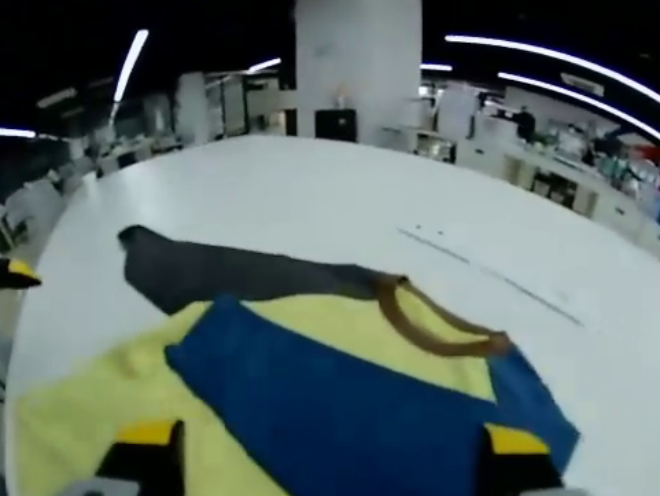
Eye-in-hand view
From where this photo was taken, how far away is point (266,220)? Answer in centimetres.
Depth: 45.8 centimetres.
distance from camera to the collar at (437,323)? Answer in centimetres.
Depth: 24.0 centimetres.
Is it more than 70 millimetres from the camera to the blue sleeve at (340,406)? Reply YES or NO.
YES.
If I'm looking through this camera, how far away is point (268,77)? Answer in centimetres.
About 512.0 centimetres.
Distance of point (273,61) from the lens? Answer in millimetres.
4894 millimetres.
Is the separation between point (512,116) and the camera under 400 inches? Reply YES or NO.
YES.
